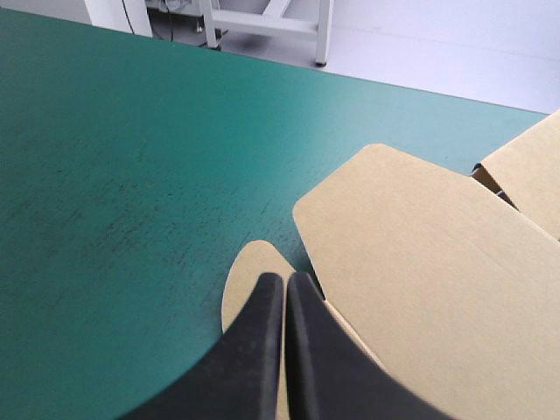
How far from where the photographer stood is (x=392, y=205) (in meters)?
0.419

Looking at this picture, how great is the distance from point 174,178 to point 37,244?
0.546 feet

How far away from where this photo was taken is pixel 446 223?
0.396 m

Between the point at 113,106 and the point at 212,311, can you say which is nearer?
the point at 212,311

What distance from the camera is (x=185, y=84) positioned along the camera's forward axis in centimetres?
68.0

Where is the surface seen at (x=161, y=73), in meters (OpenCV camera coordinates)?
(-0.189, -0.187, 0.700)

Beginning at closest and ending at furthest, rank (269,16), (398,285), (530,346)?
(530,346)
(398,285)
(269,16)

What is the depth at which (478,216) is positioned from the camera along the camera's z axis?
0.392 metres

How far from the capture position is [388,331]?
0.365 meters

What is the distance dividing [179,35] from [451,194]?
2.204 m

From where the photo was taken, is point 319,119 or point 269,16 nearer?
point 319,119

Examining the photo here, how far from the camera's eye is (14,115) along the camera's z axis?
0.625 metres

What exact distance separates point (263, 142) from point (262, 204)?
111mm

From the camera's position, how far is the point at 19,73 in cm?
69.9

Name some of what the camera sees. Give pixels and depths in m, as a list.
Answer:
- wide flat panel (411, 262): 0.387 m

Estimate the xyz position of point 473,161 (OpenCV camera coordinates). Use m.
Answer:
(0.253, -0.037, 0.565)

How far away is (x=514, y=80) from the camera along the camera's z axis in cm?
187.6

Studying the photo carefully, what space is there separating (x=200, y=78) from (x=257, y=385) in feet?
2.191
